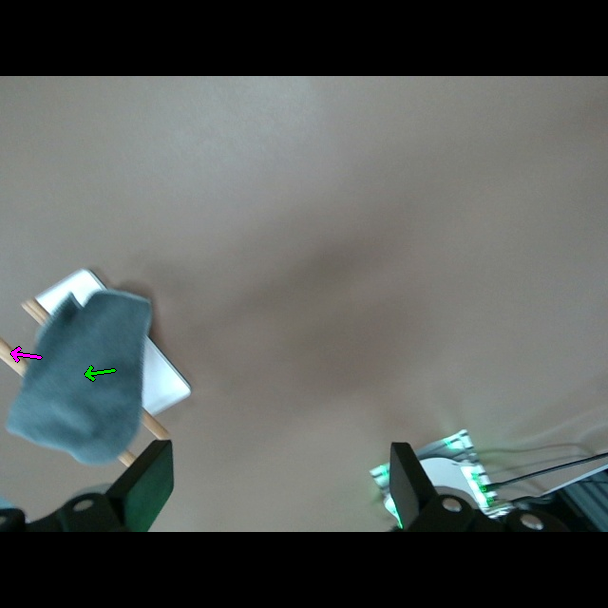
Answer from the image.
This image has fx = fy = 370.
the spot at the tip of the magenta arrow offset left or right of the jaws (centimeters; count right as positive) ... -31.8
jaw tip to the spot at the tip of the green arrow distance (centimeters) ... 37.5
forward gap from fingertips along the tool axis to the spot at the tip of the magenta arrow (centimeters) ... 24.2
